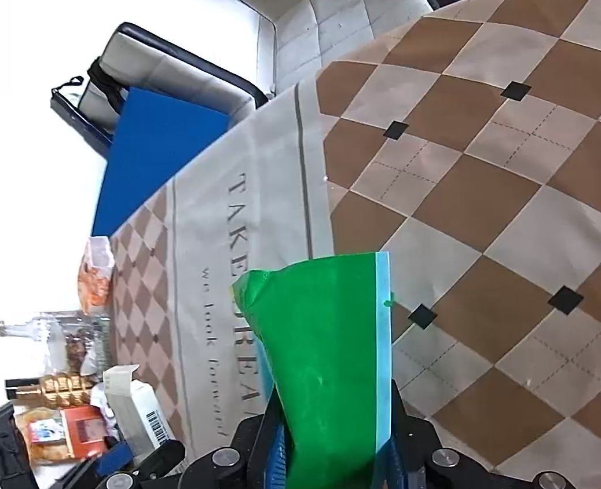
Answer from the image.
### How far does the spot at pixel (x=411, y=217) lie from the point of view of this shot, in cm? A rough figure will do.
22 centimetres

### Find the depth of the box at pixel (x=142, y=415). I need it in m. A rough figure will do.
0.43 metres

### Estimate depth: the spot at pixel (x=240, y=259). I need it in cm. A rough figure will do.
34 centimetres

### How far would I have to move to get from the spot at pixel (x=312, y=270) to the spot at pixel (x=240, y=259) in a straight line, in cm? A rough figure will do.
25 centimetres

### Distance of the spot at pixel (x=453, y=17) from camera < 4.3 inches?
no

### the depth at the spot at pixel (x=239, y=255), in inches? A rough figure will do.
14 inches

